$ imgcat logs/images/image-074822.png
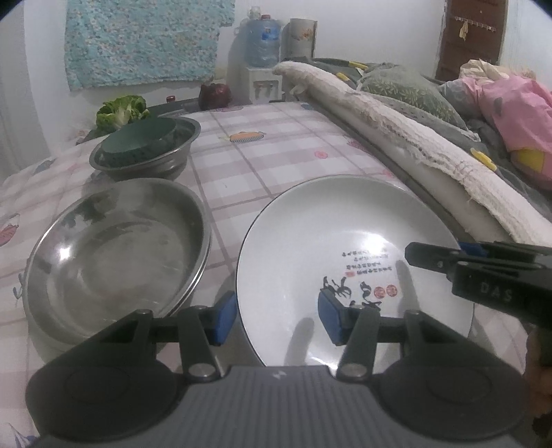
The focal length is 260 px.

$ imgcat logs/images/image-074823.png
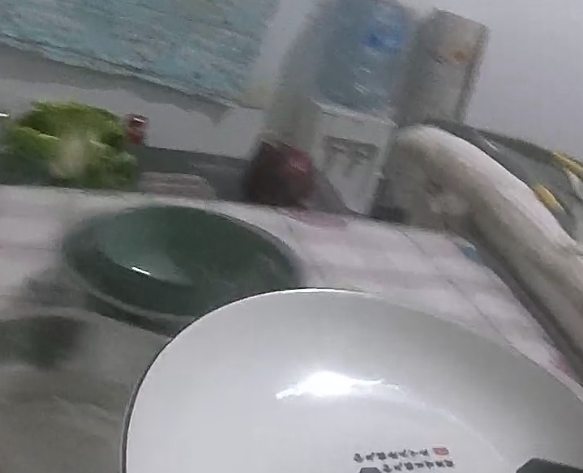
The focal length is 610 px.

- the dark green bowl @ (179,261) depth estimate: 42.4 cm.
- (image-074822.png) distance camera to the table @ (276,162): 35.7 cm.
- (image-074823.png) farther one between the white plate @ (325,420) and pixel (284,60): Pixel (284,60).
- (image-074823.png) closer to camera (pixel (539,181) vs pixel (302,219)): Pixel (302,219).
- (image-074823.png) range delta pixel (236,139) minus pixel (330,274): 170.1 cm.
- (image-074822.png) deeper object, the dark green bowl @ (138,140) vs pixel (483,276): The dark green bowl @ (138,140).
